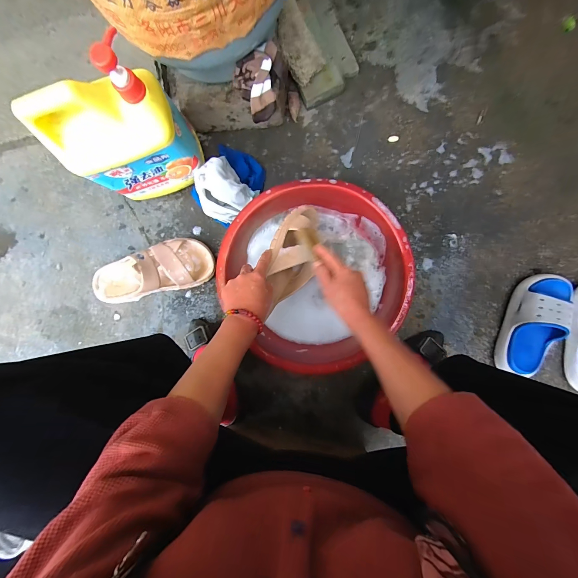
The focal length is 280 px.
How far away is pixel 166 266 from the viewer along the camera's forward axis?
61.1cm

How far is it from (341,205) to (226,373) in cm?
39.6

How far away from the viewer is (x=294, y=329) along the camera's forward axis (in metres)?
0.613

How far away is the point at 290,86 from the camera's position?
61.8 centimetres

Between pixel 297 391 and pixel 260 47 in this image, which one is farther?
pixel 297 391

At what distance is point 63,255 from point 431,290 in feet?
2.889

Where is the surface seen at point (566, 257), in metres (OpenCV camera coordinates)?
(0.588, -0.067, 0.585)

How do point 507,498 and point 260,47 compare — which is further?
point 260,47

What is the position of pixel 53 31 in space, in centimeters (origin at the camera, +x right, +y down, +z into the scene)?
(-52.0, -56.7, 60.9)

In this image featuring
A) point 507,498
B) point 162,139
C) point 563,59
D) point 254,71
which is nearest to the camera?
point 507,498

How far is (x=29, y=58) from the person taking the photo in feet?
2.074

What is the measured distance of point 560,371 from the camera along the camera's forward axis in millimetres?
580

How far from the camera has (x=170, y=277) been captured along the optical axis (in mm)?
619

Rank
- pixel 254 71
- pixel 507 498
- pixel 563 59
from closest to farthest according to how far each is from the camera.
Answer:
1. pixel 507 498
2. pixel 254 71
3. pixel 563 59

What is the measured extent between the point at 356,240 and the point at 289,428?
0.446 meters

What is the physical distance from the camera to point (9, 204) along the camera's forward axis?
68.1cm

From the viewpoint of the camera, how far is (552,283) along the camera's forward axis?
1.826 feet

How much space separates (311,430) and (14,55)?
3.539 feet

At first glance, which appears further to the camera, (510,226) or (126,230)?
(126,230)

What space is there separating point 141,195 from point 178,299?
24.7 centimetres

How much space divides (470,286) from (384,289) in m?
0.196

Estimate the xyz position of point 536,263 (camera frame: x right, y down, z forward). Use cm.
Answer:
(53.2, -5.6, 59.2)

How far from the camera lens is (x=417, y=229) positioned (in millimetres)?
623
